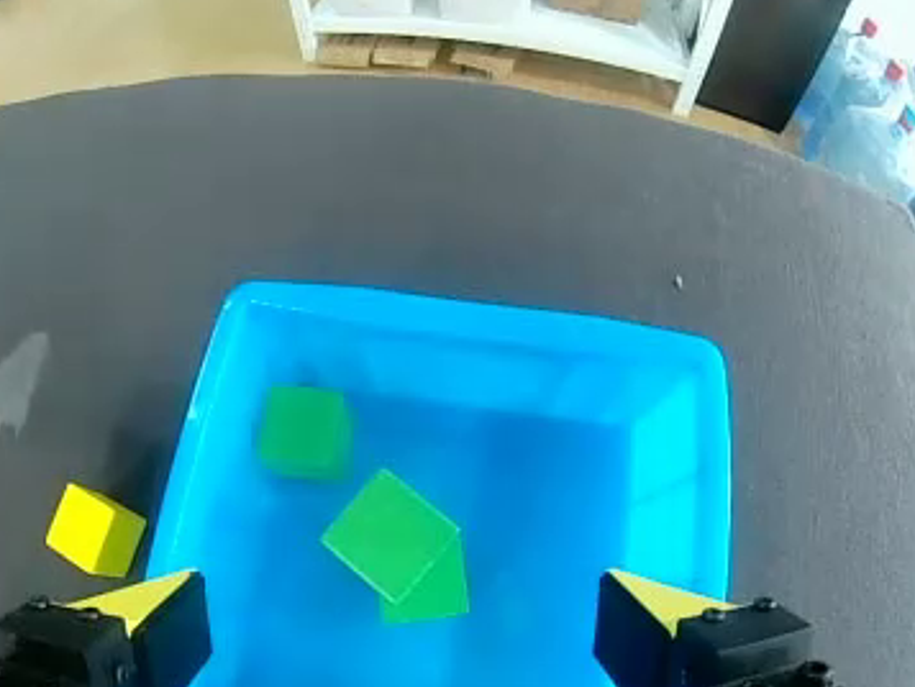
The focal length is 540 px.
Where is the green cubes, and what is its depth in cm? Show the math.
Position in the image: (393, 542)
Endpoints: (370, 586), (450, 518)
Size in pixels = sqrt((450 - 370)^2 + (586 - 518)^2) = 105 px
Actual size: about 3.0 cm
Depth = focal length * actual size / size in pixels = 540 * 3.0 / 105 = 15.4 cm
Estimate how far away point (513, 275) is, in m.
0.25
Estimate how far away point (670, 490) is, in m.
0.17
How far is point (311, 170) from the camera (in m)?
0.29
